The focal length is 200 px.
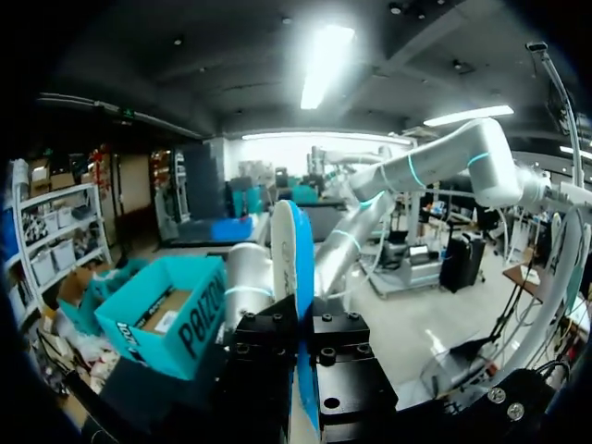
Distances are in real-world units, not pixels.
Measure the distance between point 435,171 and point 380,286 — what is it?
166.1 cm

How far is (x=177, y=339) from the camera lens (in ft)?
1.00

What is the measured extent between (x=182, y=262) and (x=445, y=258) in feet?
7.40

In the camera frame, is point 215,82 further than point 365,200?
Yes

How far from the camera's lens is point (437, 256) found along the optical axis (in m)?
1.76

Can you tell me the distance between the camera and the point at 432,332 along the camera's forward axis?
114.7cm

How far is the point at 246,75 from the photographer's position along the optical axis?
246.6cm

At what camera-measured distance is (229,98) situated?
10.800ft

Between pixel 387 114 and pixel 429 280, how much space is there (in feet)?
13.55

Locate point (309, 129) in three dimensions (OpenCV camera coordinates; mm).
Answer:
(186, -2332, 4280)

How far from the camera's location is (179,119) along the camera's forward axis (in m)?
3.15

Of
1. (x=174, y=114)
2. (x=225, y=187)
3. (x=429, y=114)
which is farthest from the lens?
(x=429, y=114)

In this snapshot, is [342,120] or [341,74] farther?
[342,120]

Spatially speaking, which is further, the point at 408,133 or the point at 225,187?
the point at 408,133

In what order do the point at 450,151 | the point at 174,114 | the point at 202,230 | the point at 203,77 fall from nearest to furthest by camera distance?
the point at 450,151
the point at 202,230
the point at 203,77
the point at 174,114

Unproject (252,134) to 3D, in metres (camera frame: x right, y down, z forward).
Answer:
(-1.232, -2.351, 4.461)

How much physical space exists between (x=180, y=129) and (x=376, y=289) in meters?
4.81

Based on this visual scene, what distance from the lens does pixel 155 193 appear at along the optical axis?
10.352 feet

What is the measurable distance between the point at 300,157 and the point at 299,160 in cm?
7.4

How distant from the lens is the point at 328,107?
12.727 ft

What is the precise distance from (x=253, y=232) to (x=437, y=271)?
1931mm

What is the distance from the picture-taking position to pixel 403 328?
4.178 feet

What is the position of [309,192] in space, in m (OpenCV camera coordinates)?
(0.120, -0.532, 2.993)
